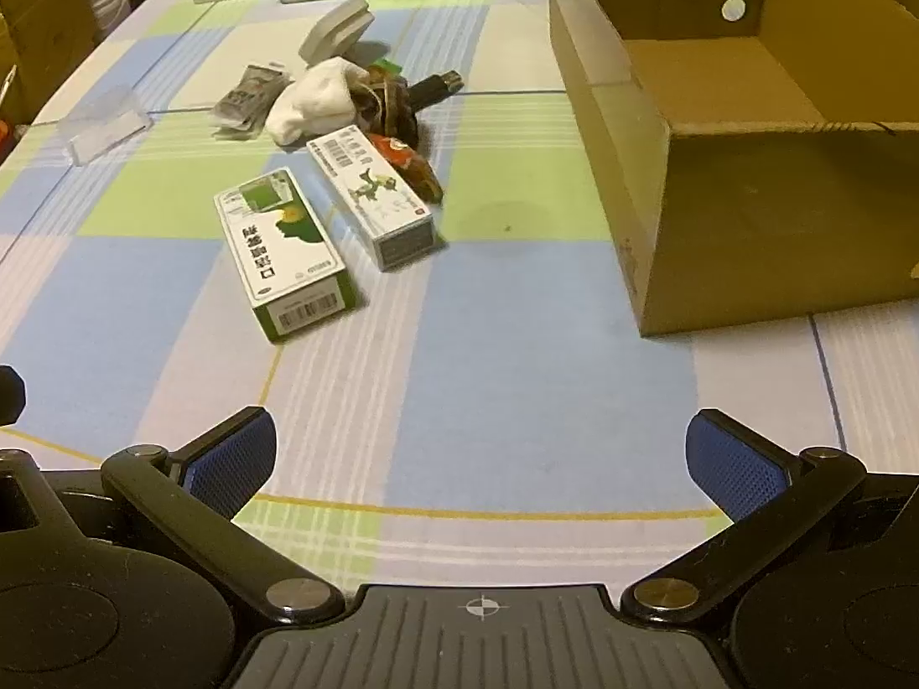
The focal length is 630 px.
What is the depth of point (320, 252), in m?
0.343
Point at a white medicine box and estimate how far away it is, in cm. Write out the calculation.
Location: (371, 195)
Opposite edges: (346, 211), (403, 177)
Span in pixels = √((403 − 346)² + (211 − 177)²) = 66 px
Real span ≈ 4.2 cm
Depth = focal length × real span ÷ span in pixels = 630 × 4.2 ÷ 66 = 40.1 cm
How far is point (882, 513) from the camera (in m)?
0.073
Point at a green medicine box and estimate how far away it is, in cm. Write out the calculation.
Location: (287, 254)
Opposite edges: (238, 272), (326, 233)
Span in pixels = √((326 − 238)² + (272 − 233)²) = 96 px
Real span ≈ 5.6 cm
Depth = focal length × real span ÷ span in pixels = 630 × 5.6 ÷ 96 = 36.8 cm
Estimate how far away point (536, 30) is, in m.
0.575
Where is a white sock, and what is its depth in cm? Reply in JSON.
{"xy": [316, 103], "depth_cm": 44.3}
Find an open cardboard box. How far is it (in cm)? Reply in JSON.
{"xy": [819, 220], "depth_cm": 26.8}
